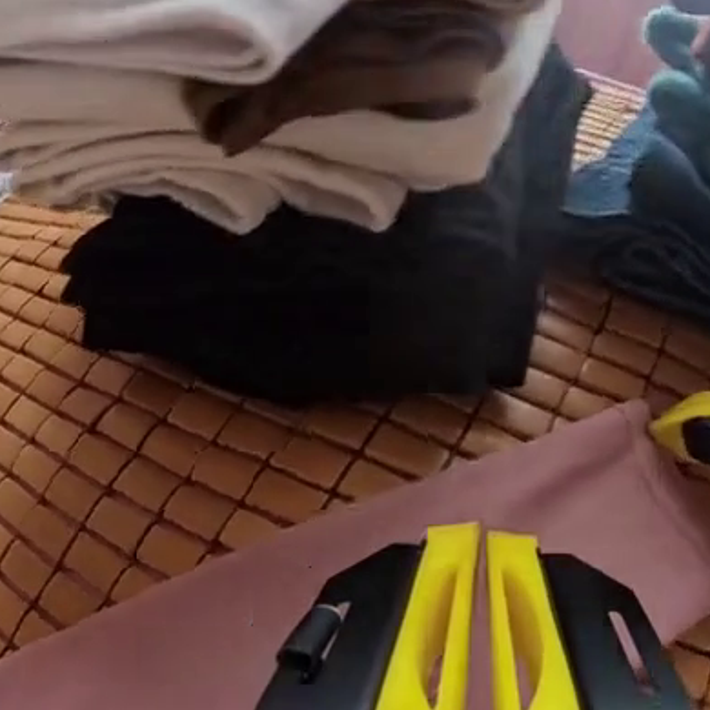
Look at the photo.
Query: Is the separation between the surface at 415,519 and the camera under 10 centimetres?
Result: nope
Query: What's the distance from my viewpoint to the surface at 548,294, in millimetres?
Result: 328 millimetres
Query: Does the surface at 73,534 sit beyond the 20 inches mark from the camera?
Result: nope
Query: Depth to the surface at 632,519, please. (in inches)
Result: 8.5 inches
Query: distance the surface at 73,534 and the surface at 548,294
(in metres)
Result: 0.317 metres
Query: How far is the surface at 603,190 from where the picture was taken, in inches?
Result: 12.5 inches
